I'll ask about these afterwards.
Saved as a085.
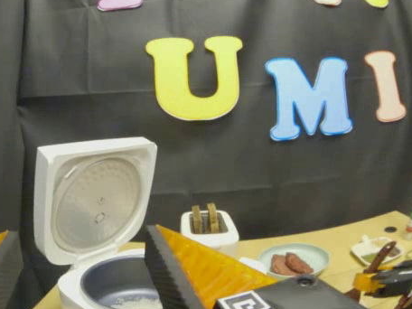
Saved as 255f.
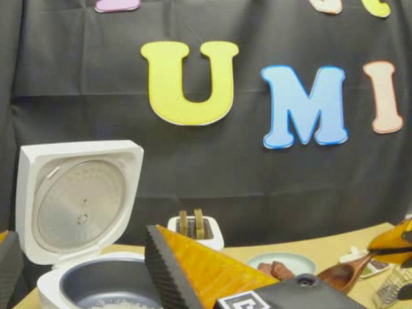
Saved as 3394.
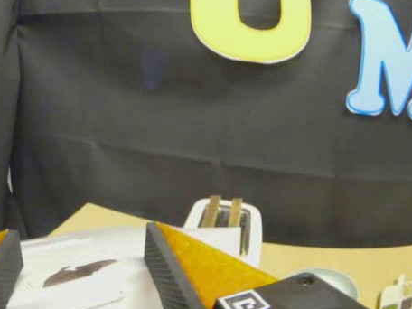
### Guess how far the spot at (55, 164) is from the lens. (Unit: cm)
About 79.6 cm.

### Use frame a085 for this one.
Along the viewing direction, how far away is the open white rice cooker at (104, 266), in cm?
About 50.6 cm.

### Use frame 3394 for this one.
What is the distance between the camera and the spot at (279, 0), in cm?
About 59.2 cm.

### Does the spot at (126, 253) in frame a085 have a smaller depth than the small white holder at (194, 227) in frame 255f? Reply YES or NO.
YES.

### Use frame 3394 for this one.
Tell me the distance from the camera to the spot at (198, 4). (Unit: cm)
About 61.1 cm.

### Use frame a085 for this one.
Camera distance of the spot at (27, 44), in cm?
About 92.5 cm.

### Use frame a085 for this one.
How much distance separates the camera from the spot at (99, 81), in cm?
About 95.8 cm.

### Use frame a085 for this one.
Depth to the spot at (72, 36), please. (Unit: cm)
About 94.2 cm.

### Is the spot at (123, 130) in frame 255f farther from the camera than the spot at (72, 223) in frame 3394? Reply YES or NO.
YES.

